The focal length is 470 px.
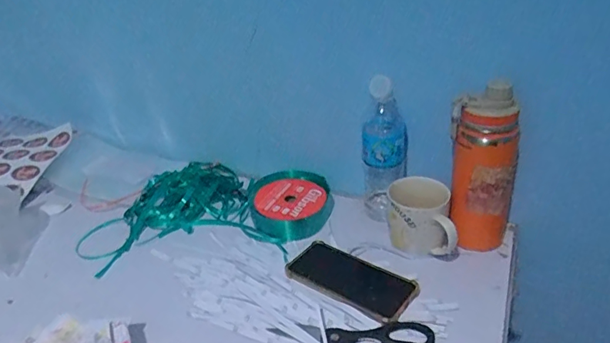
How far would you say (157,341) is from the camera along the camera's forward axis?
573 mm

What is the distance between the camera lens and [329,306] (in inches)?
22.93

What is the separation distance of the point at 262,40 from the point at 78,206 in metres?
0.45

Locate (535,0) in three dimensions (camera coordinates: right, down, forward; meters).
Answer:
(0.195, -0.146, 0.399)

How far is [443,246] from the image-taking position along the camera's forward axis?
0.64 meters

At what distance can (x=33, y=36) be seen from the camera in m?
0.97

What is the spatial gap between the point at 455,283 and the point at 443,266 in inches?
1.37

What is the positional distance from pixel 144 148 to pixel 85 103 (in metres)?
0.18

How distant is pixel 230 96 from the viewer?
85.5cm

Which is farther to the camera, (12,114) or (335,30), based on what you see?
(12,114)

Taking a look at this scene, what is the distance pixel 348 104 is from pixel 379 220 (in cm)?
19.1

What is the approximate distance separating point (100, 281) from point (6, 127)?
64.6 centimetres

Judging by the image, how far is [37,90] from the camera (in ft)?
3.50

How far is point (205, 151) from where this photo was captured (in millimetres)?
941

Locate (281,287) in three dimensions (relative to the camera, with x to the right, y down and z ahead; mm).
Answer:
(-32, 154, 622)

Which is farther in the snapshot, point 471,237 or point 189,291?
point 471,237

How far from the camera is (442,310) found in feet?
1.90

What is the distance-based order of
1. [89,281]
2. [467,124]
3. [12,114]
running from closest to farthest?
[467,124]
[89,281]
[12,114]

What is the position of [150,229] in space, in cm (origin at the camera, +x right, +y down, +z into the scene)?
(-25.1, 9.5, 76.3)

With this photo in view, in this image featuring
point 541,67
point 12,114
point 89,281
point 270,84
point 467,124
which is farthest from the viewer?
point 12,114

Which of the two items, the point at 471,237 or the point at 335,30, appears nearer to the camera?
the point at 335,30

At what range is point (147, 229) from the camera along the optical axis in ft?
2.50

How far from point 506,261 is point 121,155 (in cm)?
75.7
